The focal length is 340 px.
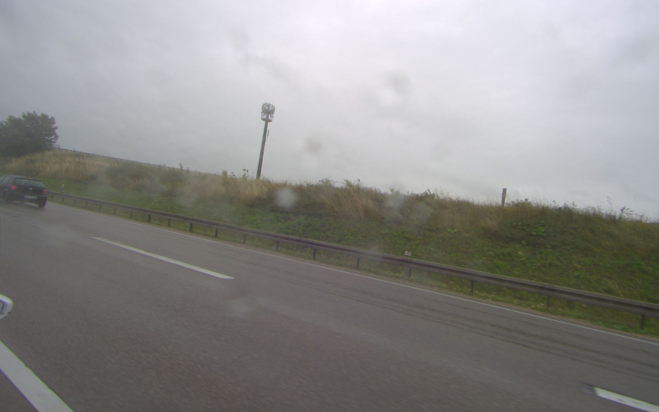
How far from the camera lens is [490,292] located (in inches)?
457

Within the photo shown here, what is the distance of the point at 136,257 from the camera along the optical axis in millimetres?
7822

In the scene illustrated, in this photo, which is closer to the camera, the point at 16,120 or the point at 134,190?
the point at 134,190

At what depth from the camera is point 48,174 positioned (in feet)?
129

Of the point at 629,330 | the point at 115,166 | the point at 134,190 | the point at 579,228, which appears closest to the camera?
the point at 629,330

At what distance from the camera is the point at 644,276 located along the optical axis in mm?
11065

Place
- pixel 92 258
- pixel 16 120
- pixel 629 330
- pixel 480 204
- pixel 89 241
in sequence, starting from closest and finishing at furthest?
pixel 92 258 → pixel 629 330 → pixel 89 241 → pixel 480 204 → pixel 16 120

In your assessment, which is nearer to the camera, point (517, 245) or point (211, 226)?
point (517, 245)

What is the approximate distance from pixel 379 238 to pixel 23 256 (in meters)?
12.4

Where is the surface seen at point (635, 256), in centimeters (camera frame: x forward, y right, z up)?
(1188, 1066, -138)

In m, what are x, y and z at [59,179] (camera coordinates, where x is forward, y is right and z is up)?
(36.89, -29.60, 3.71)

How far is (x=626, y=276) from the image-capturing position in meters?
11.3

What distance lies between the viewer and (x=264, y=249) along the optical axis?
44.8 ft

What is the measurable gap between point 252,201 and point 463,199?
12.7 m

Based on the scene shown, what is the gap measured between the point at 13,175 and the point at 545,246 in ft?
191

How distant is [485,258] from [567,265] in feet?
8.79

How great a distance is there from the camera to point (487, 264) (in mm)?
12845

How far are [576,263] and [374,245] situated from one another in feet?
24.7

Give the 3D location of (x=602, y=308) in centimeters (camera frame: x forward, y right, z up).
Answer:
(1022, 820, -270)

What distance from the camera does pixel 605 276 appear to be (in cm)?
1135

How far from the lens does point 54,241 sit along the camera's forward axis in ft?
27.8

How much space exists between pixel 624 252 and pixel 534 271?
3295mm

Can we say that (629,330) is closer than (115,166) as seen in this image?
Yes
